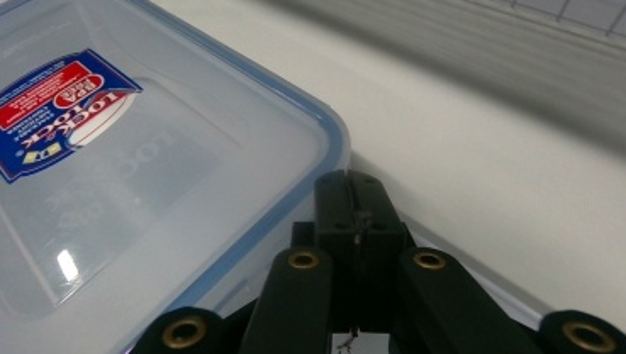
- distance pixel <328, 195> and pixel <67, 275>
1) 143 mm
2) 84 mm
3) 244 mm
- 1
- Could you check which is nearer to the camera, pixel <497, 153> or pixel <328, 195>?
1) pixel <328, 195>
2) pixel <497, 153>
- 1
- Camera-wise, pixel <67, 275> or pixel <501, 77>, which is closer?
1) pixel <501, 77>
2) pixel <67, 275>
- 2
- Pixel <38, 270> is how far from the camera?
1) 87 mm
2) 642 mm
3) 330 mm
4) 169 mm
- 4
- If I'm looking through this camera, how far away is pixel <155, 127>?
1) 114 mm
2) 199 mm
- 2
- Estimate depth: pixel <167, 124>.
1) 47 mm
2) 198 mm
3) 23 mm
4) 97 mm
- 2
